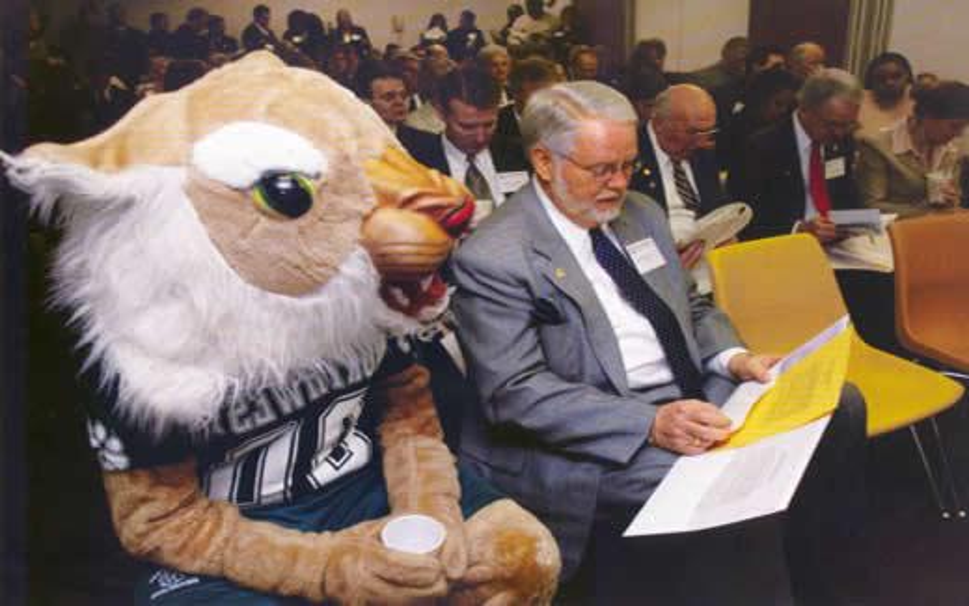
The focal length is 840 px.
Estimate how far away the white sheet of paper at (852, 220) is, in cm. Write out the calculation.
Edge pixels: (828, 217), (882, 219)
True size ≈ 12.4 cm
Size in pixels = √((882 − 828)² + (219 − 217)²) = 54 px
Distance = focal length × true size / size in pixels = 840 × 12.4 / 54 = 192.9 cm
